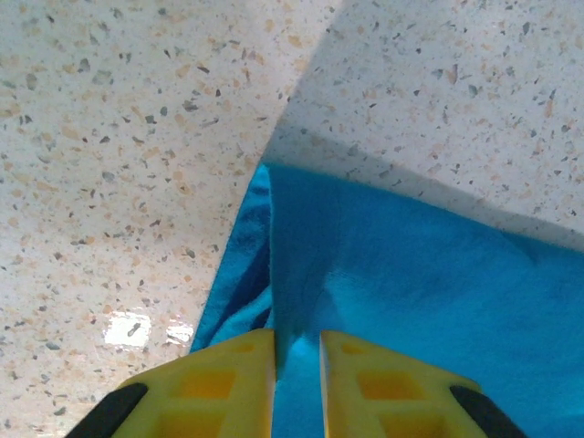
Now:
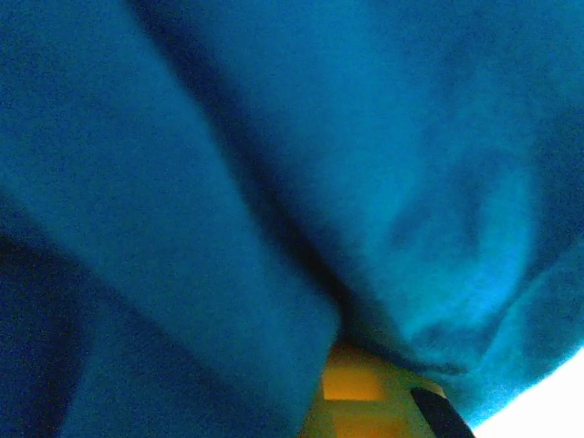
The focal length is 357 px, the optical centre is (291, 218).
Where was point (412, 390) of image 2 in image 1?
on the gripper
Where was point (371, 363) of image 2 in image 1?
on the gripper
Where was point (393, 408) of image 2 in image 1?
on the gripper
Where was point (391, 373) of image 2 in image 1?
on the gripper
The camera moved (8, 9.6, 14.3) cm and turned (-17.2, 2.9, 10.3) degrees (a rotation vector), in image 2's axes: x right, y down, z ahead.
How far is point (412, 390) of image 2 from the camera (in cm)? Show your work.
Same point in image 1: it moves with the camera, so can't triangulate
Depth ≈ 6.3 cm
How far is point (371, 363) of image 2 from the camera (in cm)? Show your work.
Same point in image 1: it moves with the camera, so can't triangulate
Depth ≈ 7.1 cm
